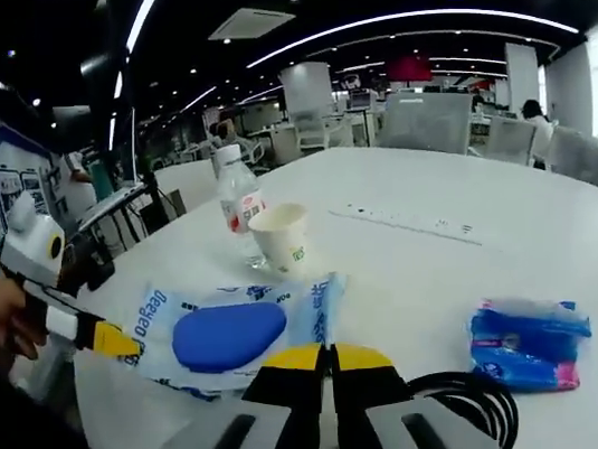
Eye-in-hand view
**Question:** Would getting the stiff blue oval lid to the cup involve moving it closer to the camera or farther from the camera?
**Answer:** Farther

**Question:** Is the width of the cup smaller than 140 mm? Return a boolean.
**Answer:** True

**Question:** In camera depth, does carrying the wipes pack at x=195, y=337 to the cup take it farther from the lens or closer to the lens?
**Answer:** Farther

**Question:** On screen, is the cup positioned down or up compared with the stiff blue oval lid?
**Answer:** Up

**Question:** is the wipes pack down or up from the cup in the frame
**Answer:** Down

